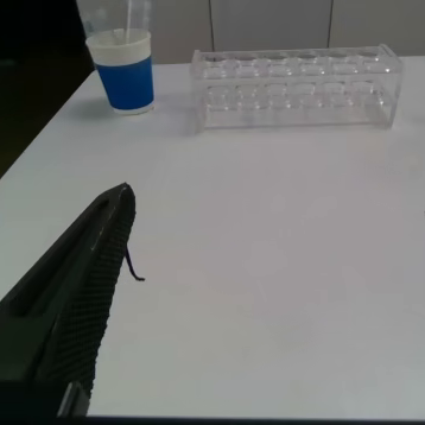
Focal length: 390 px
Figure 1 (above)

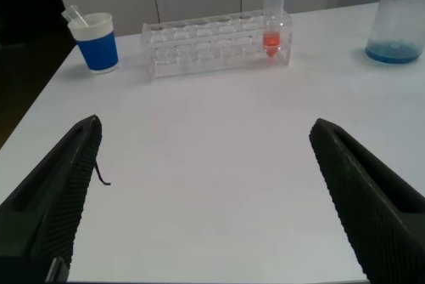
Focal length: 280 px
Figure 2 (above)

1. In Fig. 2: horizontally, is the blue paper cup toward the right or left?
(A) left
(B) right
A
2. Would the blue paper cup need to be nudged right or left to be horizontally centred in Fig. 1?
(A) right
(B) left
A
